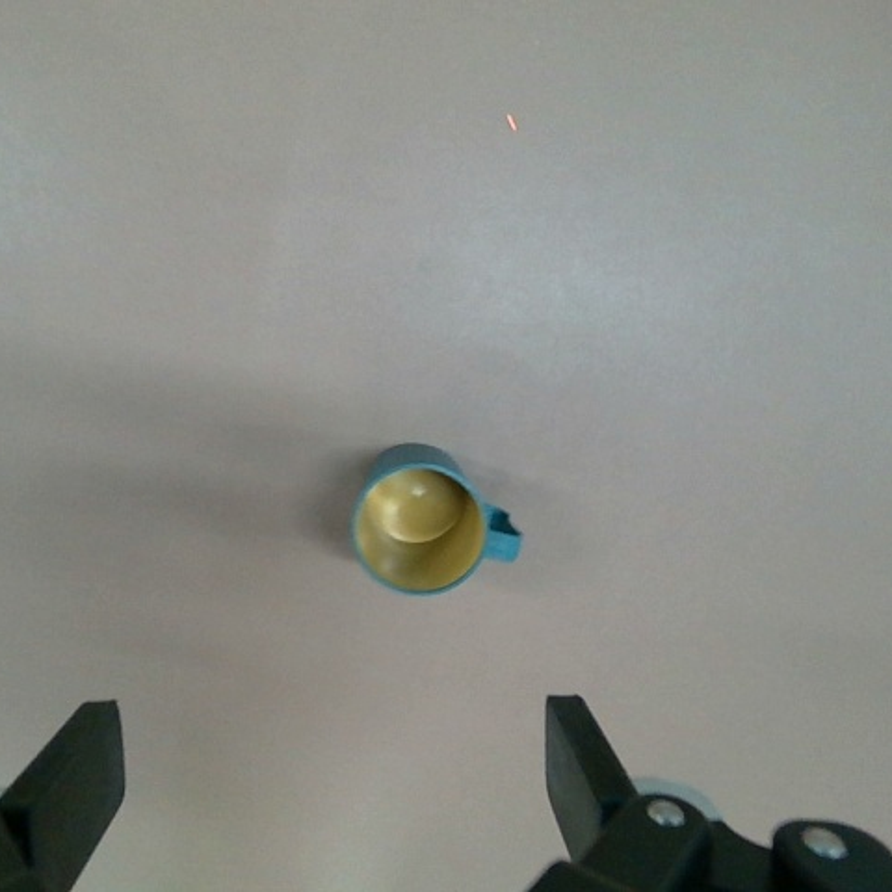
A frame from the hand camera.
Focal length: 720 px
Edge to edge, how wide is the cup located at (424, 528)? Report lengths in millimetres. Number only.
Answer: 92
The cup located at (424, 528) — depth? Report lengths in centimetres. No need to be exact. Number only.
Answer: 52
